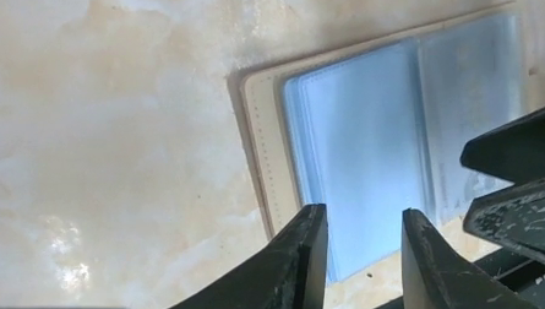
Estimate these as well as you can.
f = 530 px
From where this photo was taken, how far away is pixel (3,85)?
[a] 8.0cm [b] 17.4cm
[b] 17.4cm
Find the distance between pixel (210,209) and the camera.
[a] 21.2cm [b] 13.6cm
[a] 21.2cm
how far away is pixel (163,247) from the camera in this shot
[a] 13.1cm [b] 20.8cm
[b] 20.8cm
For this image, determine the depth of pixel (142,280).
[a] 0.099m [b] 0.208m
[b] 0.208m
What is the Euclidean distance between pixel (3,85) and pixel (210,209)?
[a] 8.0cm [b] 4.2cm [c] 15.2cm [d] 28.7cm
[a] 8.0cm
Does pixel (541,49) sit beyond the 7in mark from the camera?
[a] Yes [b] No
[a] Yes
